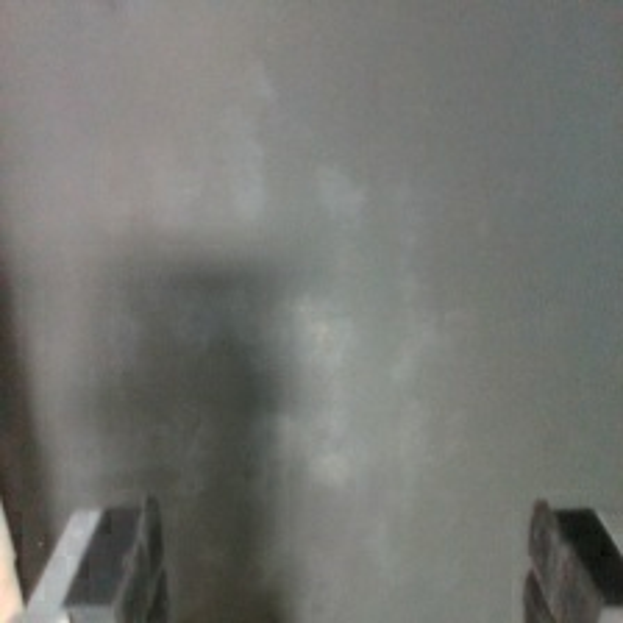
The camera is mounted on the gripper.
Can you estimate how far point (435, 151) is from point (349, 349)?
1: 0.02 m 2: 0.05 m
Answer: 2
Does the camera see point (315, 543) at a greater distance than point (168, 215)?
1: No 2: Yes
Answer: 2
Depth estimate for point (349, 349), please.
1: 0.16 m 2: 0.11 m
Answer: 1
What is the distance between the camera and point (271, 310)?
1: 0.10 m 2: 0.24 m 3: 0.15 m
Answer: 3
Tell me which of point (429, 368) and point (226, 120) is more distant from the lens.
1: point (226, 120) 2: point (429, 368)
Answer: 2
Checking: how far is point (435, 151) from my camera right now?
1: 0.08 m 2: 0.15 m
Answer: 2
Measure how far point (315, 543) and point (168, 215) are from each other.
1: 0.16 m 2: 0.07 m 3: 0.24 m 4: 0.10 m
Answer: 4
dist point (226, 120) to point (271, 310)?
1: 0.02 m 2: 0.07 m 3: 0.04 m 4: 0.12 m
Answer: 3
